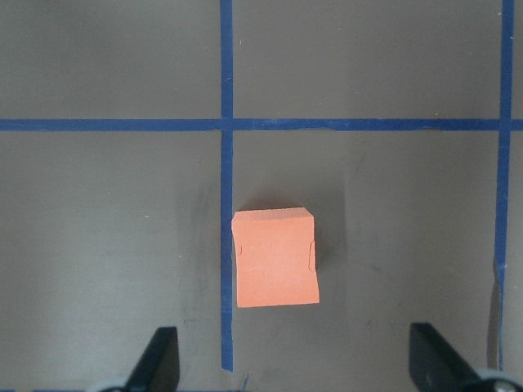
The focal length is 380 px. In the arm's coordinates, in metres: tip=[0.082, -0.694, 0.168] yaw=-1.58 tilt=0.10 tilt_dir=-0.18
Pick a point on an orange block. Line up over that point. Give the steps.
Orange block: at (273, 238)
Going straight down, the gripper lands at: (279, 278)
Gap right in the picture ≈ -0.003 m
Gap up in the picture ≈ 0.028 m
Picture right, in the arm's axes = (cos(yaw), sin(yaw)) = (cos(-1.58), sin(-1.58)) = (-0.009, -1.000)
Picture up, in the arm's axes = (-sin(yaw), cos(yaw)) = (1.000, -0.009)
Move = gap right * picture right + gap up * picture up = -0.003 * (-0.009, -1.000) + 0.028 * (1.000, -0.009) = (0.028, 0.003) m
New position = tip + move = (0.082, -0.694) + (0.028, 0.003) = (0.110, -0.691) m
Distance to move = sqrt(0.028^2 + 0.003^2) = 0.028 m
Lined up before the move (within 0.02 m)? 0.028 >= 0.02, so no
